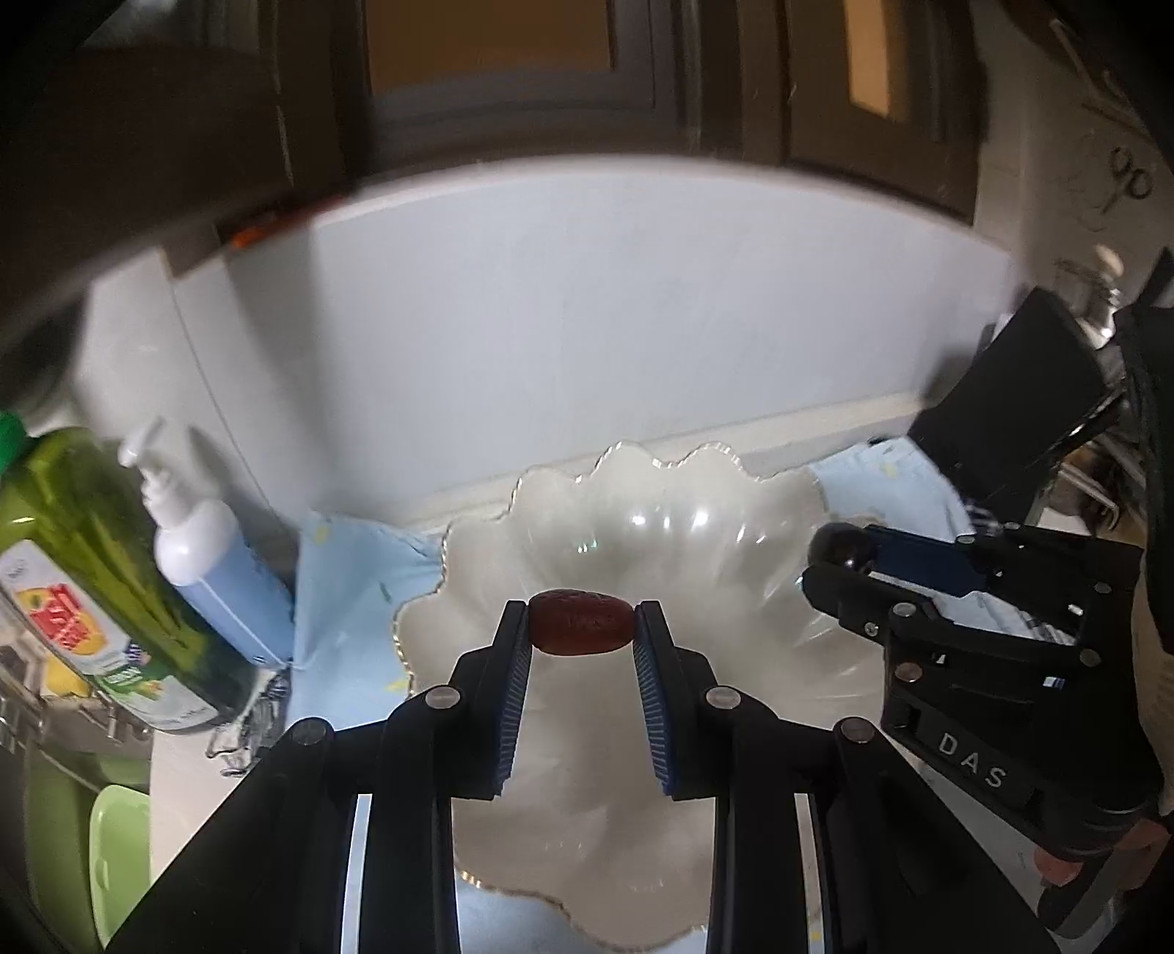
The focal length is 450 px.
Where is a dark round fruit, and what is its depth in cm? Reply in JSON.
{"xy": [840, 546], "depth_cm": 14.6}
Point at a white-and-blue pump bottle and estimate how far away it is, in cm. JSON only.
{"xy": [212, 565], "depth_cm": 18.4}
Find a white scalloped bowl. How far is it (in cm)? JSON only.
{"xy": [689, 529], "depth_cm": 29.7}
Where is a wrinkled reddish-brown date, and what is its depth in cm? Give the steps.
Location: (580, 621)
Opposite edges: (581, 591), (581, 656)
Apparent size = 656 - 591 = 65 px
Physical size ≈ 1.8 cm
Depth = focal length · physical size / apparent size = 450 · 1.8 / 65 = 12.5 cm
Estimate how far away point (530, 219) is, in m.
0.197
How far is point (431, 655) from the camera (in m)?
0.210
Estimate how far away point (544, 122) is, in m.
0.264
